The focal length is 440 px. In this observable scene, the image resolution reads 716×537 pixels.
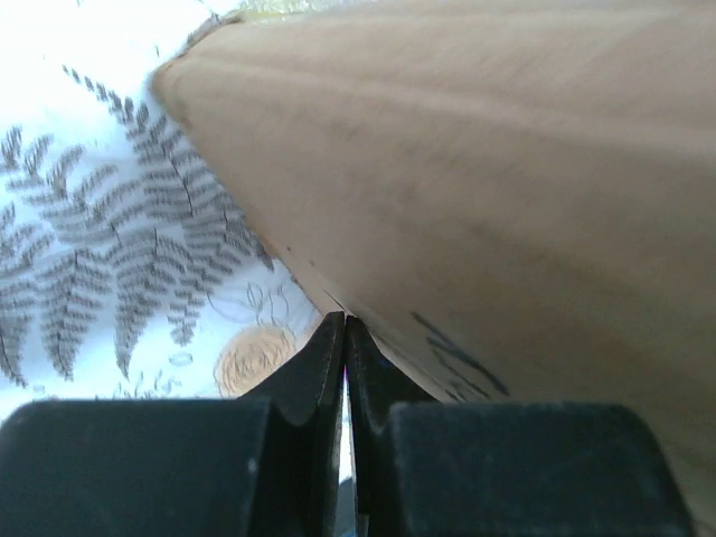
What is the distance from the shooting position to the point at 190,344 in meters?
0.17

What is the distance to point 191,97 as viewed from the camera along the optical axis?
12.3cm

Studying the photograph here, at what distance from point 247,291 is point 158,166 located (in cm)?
6.1

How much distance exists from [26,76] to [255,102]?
0.200ft

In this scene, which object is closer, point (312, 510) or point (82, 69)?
point (312, 510)

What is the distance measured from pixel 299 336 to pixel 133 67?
127 millimetres

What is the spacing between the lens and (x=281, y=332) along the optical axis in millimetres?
199

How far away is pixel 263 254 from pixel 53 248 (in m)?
0.07

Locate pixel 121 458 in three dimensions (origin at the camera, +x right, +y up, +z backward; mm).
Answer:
(-16, -13, -31)

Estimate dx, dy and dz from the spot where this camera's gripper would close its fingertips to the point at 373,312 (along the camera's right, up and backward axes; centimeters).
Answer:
(0.8, 0.6, 2.2)

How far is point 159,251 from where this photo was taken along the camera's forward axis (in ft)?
0.49

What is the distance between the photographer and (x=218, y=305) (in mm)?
173

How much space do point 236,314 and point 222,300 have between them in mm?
10

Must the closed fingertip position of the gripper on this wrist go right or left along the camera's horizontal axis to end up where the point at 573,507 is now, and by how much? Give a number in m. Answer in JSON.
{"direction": "right", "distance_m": 0.016}

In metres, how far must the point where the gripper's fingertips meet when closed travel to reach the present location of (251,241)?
0.05

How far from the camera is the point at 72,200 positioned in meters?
0.13

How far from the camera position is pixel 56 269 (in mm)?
131

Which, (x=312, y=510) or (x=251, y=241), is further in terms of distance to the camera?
(x=251, y=241)

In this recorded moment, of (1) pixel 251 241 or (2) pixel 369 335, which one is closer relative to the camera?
(2) pixel 369 335

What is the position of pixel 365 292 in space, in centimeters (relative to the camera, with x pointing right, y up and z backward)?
(0.4, -0.5, -12.1)

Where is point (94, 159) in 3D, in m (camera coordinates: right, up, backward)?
(-0.074, 0.033, -0.127)

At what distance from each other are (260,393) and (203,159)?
9.3cm

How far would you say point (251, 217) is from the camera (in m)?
0.16

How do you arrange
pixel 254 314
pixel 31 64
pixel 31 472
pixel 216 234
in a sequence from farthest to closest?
pixel 254 314 > pixel 216 234 > pixel 31 64 > pixel 31 472

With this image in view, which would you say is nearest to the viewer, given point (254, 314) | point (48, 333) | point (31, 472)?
point (31, 472)

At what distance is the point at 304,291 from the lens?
0.634ft

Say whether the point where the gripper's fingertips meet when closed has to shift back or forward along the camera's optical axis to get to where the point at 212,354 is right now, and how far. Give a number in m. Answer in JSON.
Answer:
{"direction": "forward", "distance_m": 0.030}
